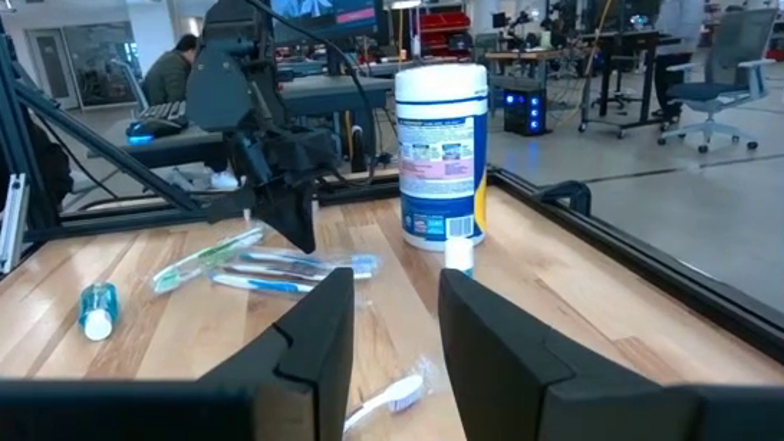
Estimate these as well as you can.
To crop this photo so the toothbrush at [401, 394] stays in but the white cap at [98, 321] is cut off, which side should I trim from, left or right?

left

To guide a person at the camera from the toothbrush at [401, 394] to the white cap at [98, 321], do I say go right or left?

left

